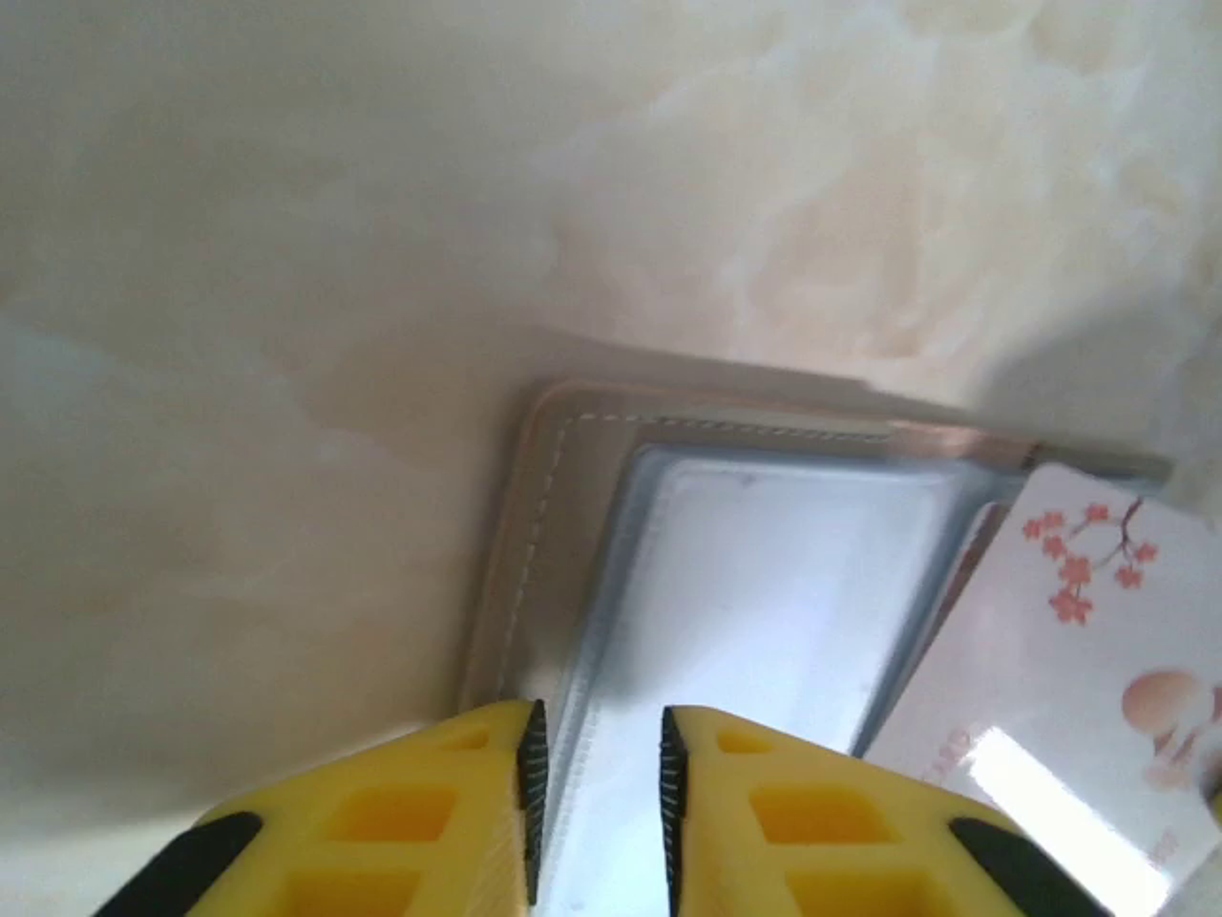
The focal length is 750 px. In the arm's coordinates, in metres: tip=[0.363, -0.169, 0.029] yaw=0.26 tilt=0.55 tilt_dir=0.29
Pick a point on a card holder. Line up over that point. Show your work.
Card holder: at (506, 574)
Spot straight below the gripper: (581, 710)
Error right in the image ≈ -0.008 m
Error up in the image ≈ 0.021 m
Image right, in the arm's axes = (cos(yaw), sin(yaw)) = (cos(0.26), sin(0.26)) = (0.966, 0.257)
Image up, in the arm's axes = (-sin(yaw), cos(yaw)) = (-0.257, 0.966)
Move = error right * image right + error up * image up = -0.008 * (0.966, 0.257) + 0.021 * (-0.257, 0.966) = (-0.013, 0.018) m
New position = tip + move = (0.363, -0.169) + (-0.013, 0.018) = (0.350, -0.151) m
Distance to move = sqrt((-0.013)^2 + 0.018^2) = 0.022 m
Lined up before moving (within 0.02 m)? 0.022 >= 0.02, so no
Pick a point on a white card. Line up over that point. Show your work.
White card: at (1079, 631)
Spot straight below the gripper: (581, 710)
Error right in the image ≈ 0.078 m
Error up in the image ≈ -0.003 m
Image right, in the arm's axes = (cos(yaw), sin(yaw)) = (cos(0.26), sin(0.26)) = (0.966, 0.257)
Image up, in the arm's axes = (-sin(yaw), cos(yaw)) = (-0.257, 0.966)
Move = error right * image right + error up * image up = 0.078 * (0.966, 0.257) + (-0.003) * (-0.257, 0.966) = (0.076, 0.017) m
New position = tip + move = (0.363, -0.169) + (0.076, 0.017) = (0.439, -0.152) m
Distance to move = sqrt(0.076^2 + 0.017^2) = 0.078 m
Lined up before moving (within 0.02 m)? 0.078 >= 0.02, so no
